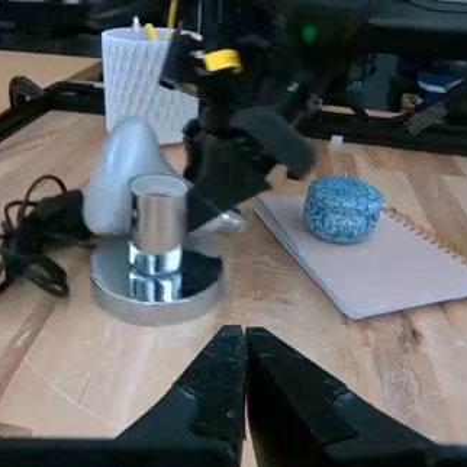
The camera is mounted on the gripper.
<question>Measure the shiny round socket near (158, 189) for me, longest side. (Unit: m) Roughly is fine.</question>
<answer>0.07</answer>
<question>Width of the blue blob near (342, 200) please. (Unit: m) Roughly is fine.</question>
<answer>0.06</answer>
<question>Do you know how wide the shiny round socket near (158, 189) is in m? Roughly is fine.</question>
<answer>0.04</answer>
<question>Kindly provide the distance between the white patterned cup near (139, 99) and the shiny round socket near (158, 189). (Unit: m) Roughly is fine.</question>
<answer>0.28</answer>
